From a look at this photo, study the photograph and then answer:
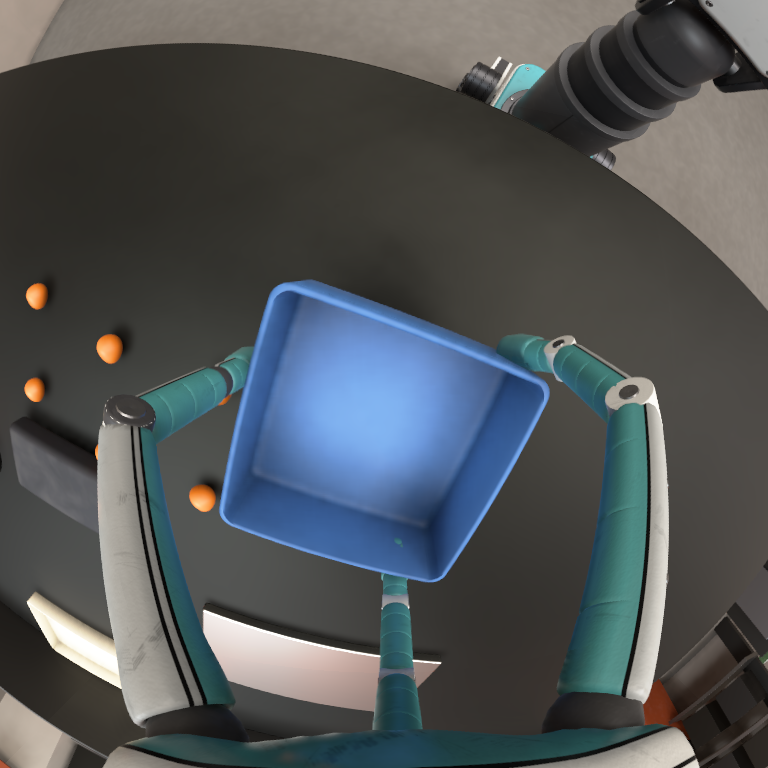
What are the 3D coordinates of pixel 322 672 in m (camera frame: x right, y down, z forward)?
(-0.074, 0.349, 0.345)

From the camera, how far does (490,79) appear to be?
1.821ft

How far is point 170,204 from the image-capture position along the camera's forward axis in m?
0.207

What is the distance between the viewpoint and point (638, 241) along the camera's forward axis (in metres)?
0.220

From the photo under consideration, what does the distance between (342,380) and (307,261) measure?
89 millimetres

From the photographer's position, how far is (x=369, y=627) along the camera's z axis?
332mm

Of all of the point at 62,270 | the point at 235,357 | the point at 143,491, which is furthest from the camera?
the point at 62,270

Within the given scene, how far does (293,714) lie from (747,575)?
86.0 centimetres

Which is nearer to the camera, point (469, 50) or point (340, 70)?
point (340, 70)

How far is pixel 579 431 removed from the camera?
0.266 metres

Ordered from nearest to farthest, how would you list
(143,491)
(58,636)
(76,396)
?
(143,491) → (76,396) → (58,636)

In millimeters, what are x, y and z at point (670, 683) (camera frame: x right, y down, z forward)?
(3128, 3270, 2150)

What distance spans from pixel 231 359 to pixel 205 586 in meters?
0.309

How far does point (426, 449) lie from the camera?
20.2 centimetres

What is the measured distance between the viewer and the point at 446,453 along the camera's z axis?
20.3 cm

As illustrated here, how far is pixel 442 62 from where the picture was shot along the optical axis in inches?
31.69

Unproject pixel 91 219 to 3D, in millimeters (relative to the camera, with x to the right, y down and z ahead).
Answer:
(-231, -130, 205)

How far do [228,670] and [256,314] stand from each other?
0.458 metres

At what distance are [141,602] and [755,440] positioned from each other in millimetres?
549

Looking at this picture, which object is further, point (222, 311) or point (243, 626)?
point (243, 626)

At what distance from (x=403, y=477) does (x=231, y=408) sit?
13.7 cm

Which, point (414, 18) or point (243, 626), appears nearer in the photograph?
point (243, 626)

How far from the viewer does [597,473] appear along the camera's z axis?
0.279 metres
